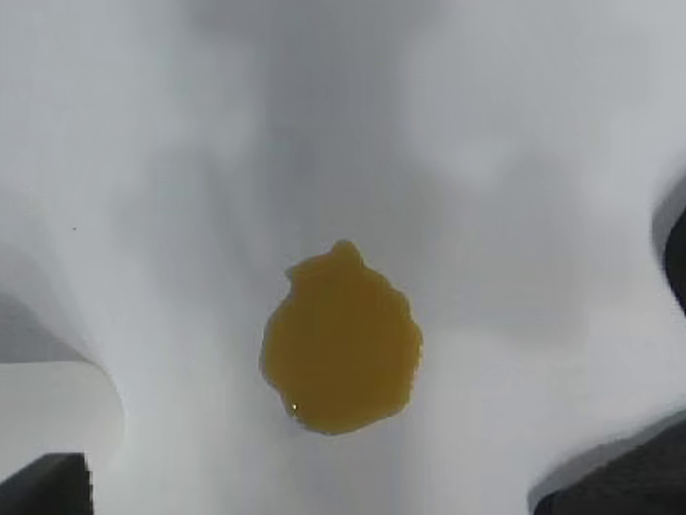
Q1. How much is the distance from the surface at column 125, row 232 to the surface at column 277, row 78? Round it. Don't use digits.
A1. Nine centimetres

Q2. Which is closer: the surface at column 125, row 232, the surface at column 563, row 340?
A2. The surface at column 563, row 340

Q3. the surface at column 272, row 357 further than 40 centimetres from cam
A3. No

Q4. What's the range from the camera to the surface at column 286, row 370? Round it. Don't use digits.
A4. Thirty-three centimetres

Q5. Please report the distance between the lens and the surface at column 277, row 78. Round it. Don't use digits.
A5. Thirty-three centimetres

Q6. What depth does the camera see the surface at column 321, row 193 at? Round it. Don't use digits.
A6. Thirty-two centimetres

Q7. What depth does the camera see the surface at column 479, row 107 at? Round it. Don't use digits.
A7. Thirty centimetres

